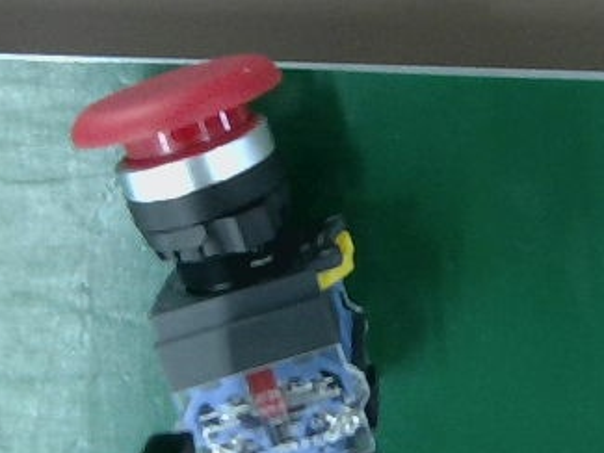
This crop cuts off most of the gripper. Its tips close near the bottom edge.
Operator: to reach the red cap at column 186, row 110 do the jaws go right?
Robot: No.
